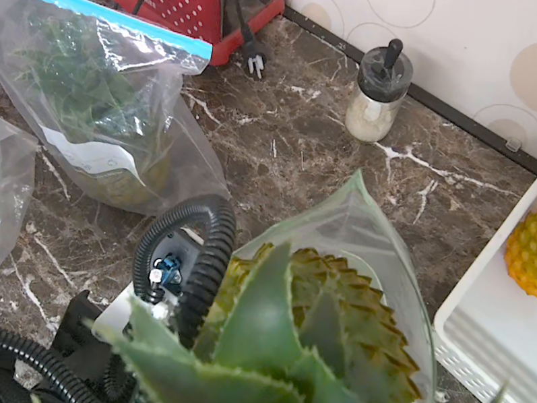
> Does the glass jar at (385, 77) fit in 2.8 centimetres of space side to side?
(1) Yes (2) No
2
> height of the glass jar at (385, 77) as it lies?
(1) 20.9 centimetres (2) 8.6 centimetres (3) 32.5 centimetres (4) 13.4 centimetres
4
